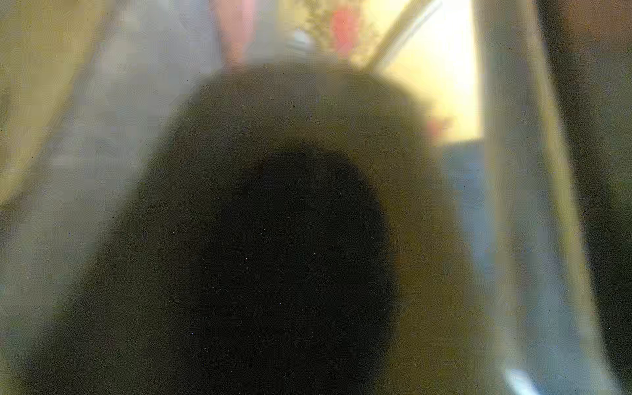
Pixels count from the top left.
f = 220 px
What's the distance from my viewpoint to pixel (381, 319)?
About 7.0 centimeters

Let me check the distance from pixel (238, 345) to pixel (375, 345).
About 4.5 centimeters

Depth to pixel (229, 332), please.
About 6.3 centimeters

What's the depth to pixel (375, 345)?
About 7.4 centimeters

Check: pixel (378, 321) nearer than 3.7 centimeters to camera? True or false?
False

